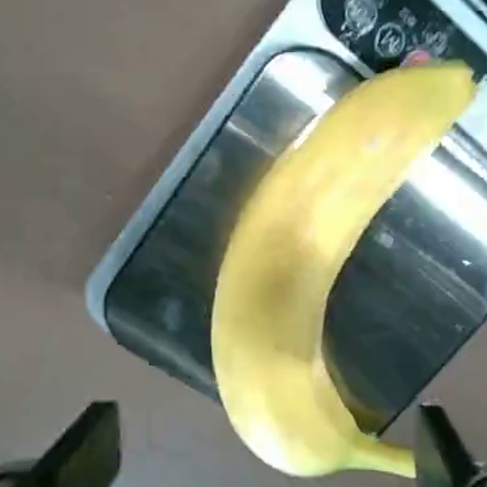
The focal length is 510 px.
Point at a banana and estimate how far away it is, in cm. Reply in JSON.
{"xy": [290, 268], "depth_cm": 17.6}
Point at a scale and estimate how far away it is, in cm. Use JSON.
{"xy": [175, 273], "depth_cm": 21.3}
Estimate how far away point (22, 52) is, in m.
0.202
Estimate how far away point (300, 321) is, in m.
0.183
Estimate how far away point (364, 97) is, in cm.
17.2
